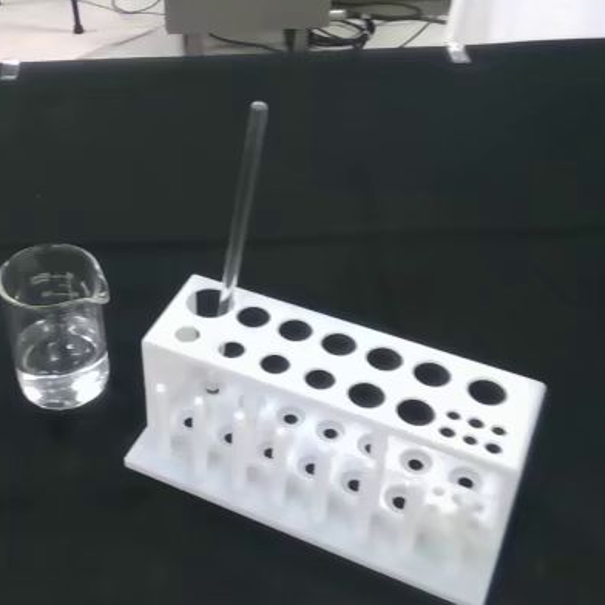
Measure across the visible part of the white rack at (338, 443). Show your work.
True size ≈ 23.1 cm
Edges: (144, 382), (515, 498)
Size in the image = √((515 - 144)² + (498 - 382)²) = 389 px
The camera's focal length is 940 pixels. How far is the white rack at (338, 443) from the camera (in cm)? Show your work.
Depth = focal length × true size / size in the image = 940 × 23.1 / 389 = 55.8 cm
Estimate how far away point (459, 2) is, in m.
1.497
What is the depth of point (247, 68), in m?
1.048
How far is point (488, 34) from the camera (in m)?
1.448
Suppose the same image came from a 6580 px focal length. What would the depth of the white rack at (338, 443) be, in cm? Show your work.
Depth = focal length × true size / size in the image = 6580 × 23.1 / 389 = 390.7 cm
